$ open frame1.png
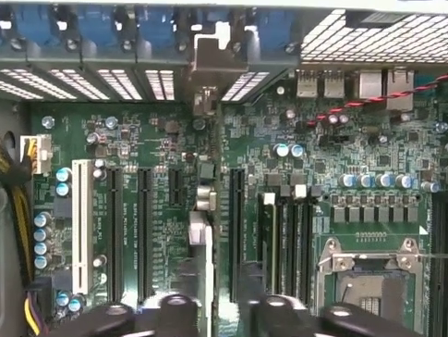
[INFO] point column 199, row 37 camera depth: 13.5 centimetres
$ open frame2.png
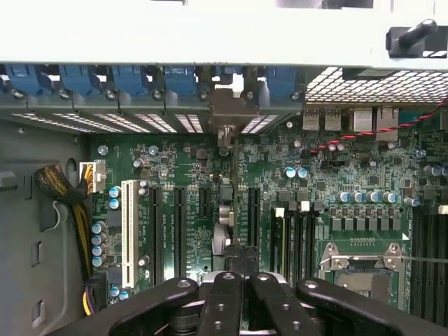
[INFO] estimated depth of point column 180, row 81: 11.1 centimetres
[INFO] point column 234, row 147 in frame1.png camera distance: 24.8 centimetres
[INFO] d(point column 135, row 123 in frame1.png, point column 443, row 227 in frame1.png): 22.6 centimetres
